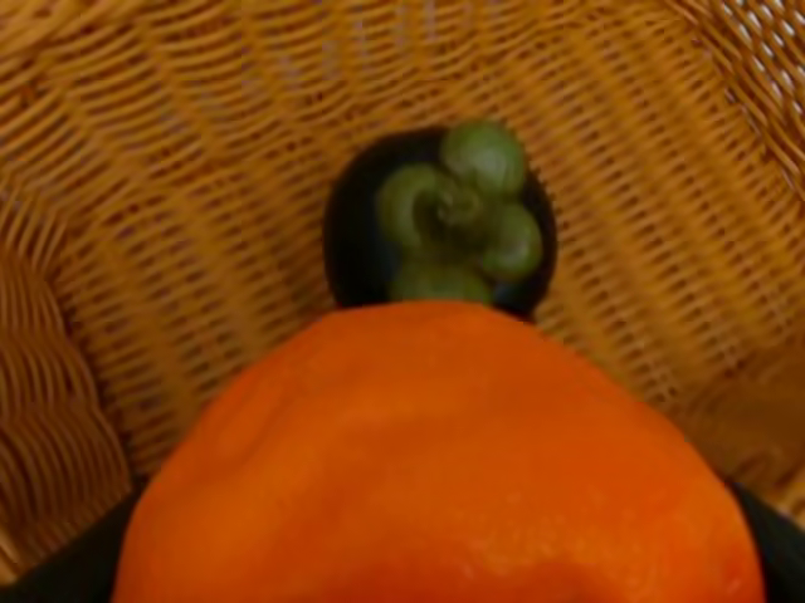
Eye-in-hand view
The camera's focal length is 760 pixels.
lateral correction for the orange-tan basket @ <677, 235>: Right.
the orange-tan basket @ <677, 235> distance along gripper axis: 13 cm.
